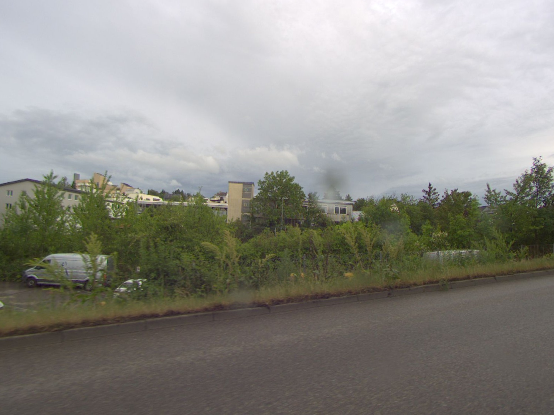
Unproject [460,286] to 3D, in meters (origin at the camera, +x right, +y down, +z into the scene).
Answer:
(4.16, 1.73, 8.58)

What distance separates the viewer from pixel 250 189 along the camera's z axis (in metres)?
74.3

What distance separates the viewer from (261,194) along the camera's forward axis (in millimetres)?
69619

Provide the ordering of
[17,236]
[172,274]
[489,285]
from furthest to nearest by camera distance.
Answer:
[17,236] → [489,285] → [172,274]

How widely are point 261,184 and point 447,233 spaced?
4717cm

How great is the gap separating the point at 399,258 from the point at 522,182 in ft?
76.2

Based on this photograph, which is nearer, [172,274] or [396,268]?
[172,274]

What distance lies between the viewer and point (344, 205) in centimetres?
7610

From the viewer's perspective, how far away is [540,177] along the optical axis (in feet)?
90.5

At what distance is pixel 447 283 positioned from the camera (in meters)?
8.66

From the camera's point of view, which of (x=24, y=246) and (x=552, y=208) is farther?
(x=24, y=246)

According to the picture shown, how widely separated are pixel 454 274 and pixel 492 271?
1745mm

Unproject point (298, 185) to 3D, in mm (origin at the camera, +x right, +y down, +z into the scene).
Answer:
(3961, -4141, 70647)

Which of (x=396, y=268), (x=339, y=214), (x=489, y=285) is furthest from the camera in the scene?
(x=339, y=214)

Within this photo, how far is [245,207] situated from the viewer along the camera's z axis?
69974 millimetres

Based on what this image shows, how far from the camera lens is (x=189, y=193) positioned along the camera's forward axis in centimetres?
3327

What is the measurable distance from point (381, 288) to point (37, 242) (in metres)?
36.1

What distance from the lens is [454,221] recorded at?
2847 centimetres

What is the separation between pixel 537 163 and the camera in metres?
28.3

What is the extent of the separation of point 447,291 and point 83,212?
101 feet

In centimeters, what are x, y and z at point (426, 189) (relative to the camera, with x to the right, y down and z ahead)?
(2936, -342, 7440)

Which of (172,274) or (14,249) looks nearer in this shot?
(172,274)

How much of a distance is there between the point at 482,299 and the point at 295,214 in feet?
200
